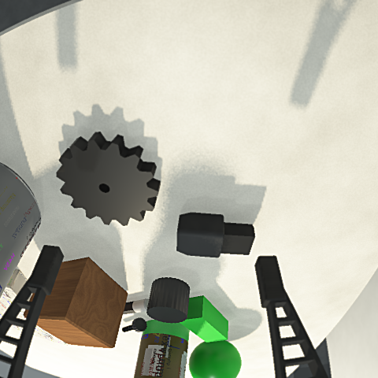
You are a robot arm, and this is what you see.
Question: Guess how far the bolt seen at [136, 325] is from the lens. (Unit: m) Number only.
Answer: 0.224

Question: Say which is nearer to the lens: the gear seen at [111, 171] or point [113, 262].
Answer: gear seen at [111, 171]

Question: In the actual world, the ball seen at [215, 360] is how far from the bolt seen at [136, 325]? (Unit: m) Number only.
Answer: 0.084

